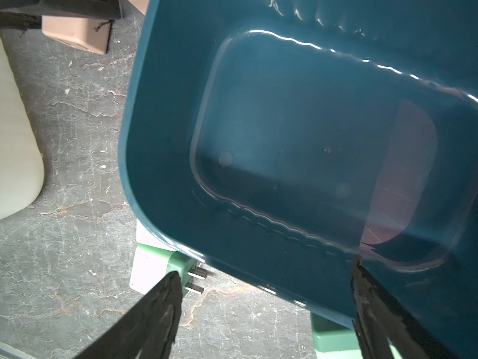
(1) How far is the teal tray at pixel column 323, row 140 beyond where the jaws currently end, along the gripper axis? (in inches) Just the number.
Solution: 3.8
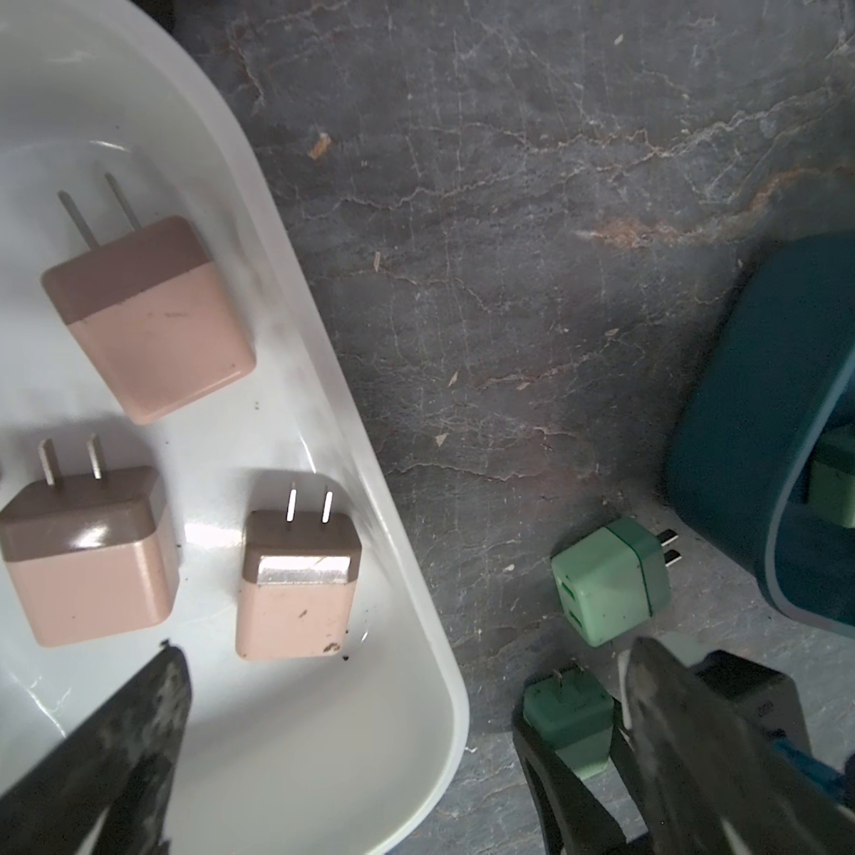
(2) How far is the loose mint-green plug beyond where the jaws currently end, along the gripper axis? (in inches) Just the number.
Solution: 4.1
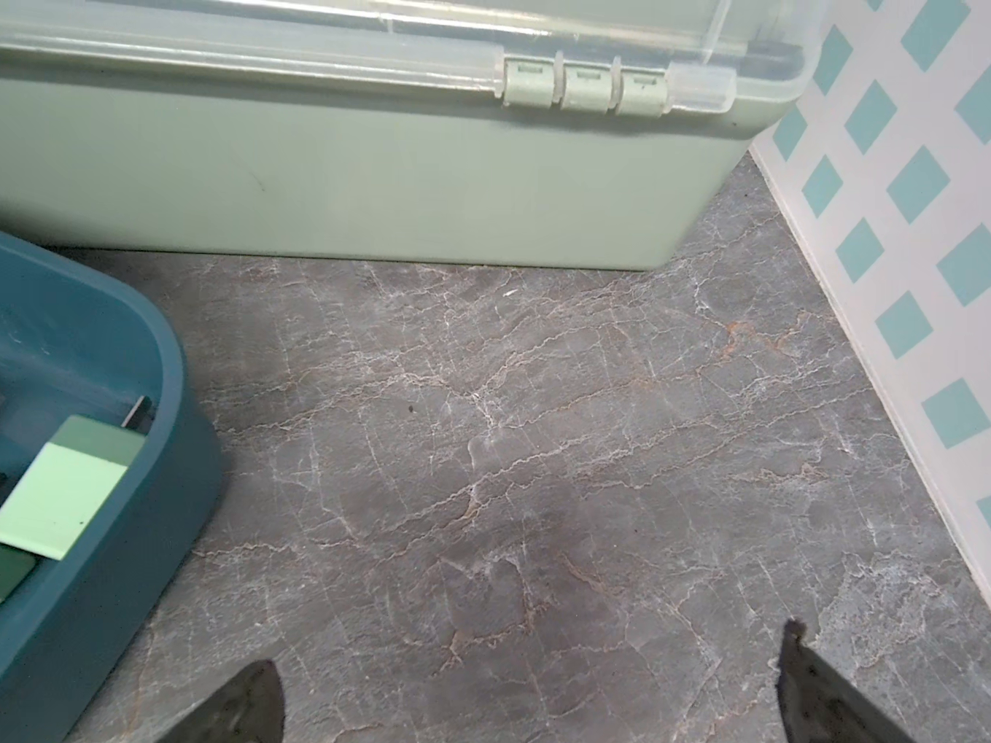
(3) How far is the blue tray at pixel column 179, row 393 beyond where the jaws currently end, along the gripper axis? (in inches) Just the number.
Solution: 3.0
